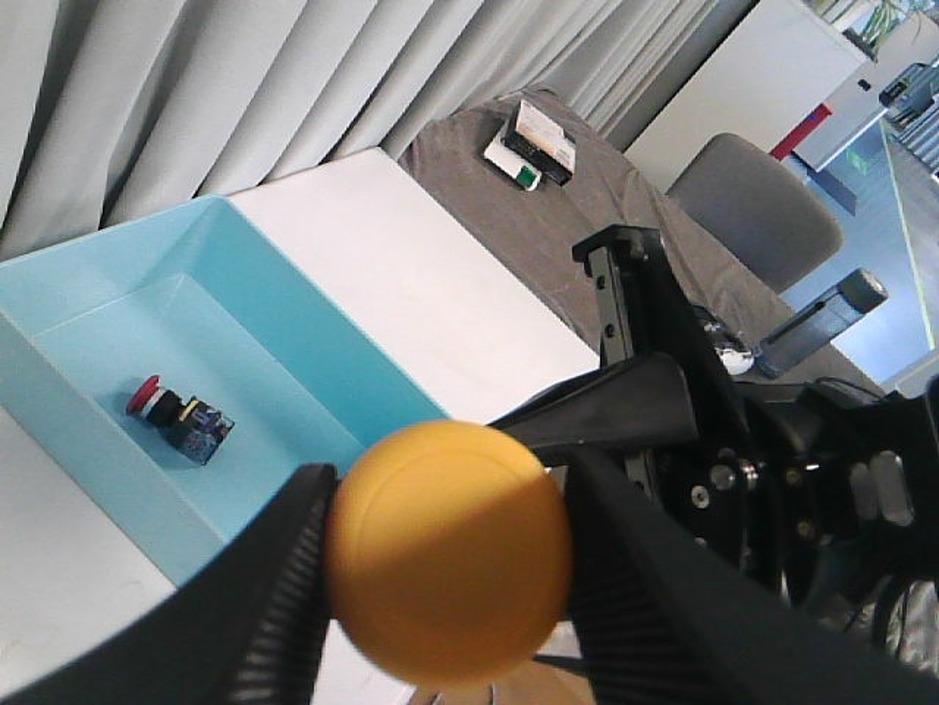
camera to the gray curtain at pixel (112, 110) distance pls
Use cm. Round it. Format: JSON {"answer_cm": 51}
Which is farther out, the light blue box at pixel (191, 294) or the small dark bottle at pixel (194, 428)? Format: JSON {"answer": "light blue box"}
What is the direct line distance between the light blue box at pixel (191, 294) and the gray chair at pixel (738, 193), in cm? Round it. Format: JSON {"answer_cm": 145}
